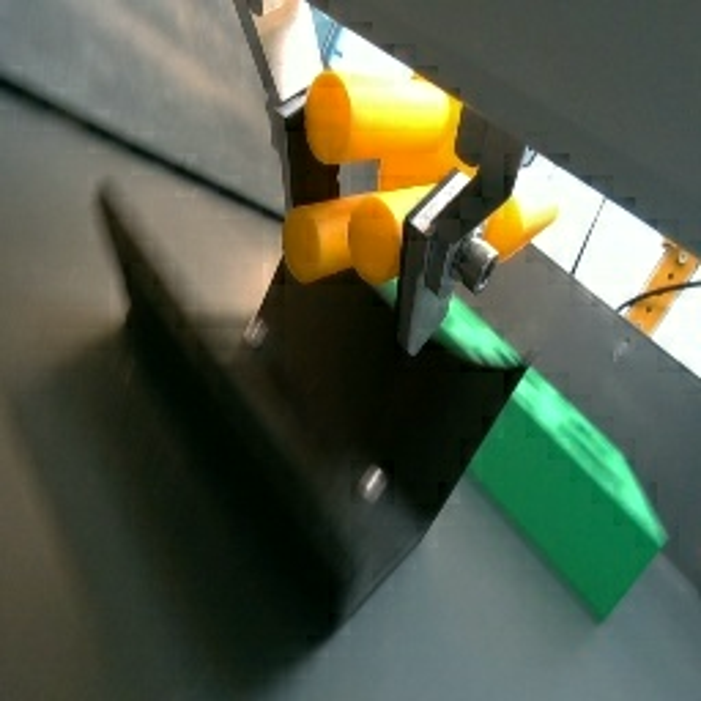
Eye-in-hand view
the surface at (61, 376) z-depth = 5 inches
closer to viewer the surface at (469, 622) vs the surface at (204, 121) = the surface at (469, 622)
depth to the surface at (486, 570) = 8 inches
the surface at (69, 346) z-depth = 5 inches
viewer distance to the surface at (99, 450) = 5 inches
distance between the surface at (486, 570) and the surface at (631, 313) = 19 inches
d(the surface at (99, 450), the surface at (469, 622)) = 6 inches
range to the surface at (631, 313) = 22 inches
